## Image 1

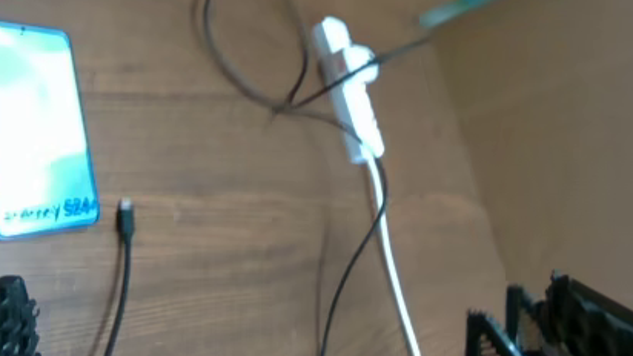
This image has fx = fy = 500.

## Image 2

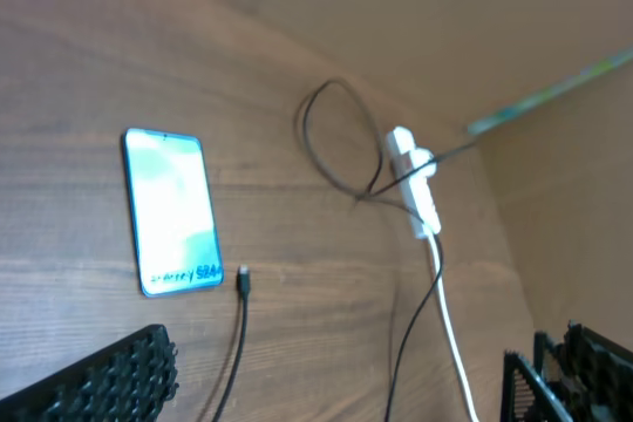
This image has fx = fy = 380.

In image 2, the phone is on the left.
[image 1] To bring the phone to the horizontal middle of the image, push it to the right.
